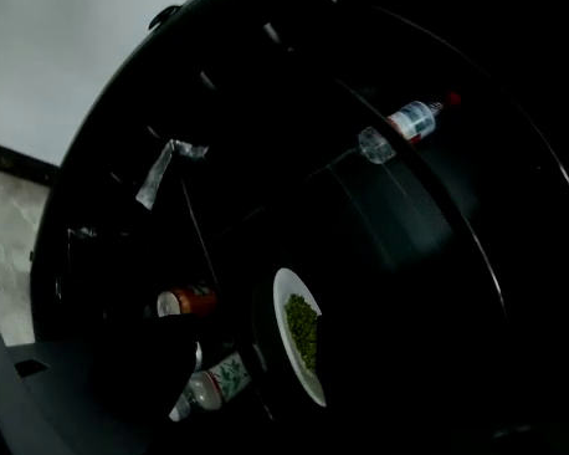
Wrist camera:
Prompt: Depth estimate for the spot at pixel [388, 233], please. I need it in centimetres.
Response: About 28.5 cm.

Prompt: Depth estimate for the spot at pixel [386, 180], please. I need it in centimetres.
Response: About 29.5 cm.

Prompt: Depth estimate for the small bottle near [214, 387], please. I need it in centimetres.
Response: About 18.9 cm.

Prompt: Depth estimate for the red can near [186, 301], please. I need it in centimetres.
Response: About 22.9 cm.

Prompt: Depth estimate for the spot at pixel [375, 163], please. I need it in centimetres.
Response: About 30.3 cm.

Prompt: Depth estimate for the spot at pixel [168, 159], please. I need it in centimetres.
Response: About 15.3 cm.

